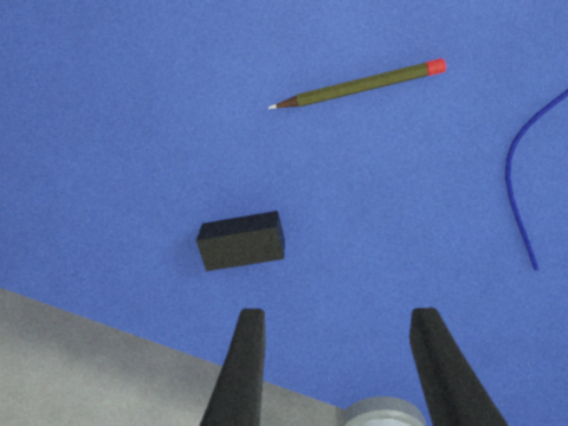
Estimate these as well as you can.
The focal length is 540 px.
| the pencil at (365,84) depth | 36.9 cm |
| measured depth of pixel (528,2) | 35.0 cm |
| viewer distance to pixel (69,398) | 66.4 cm |
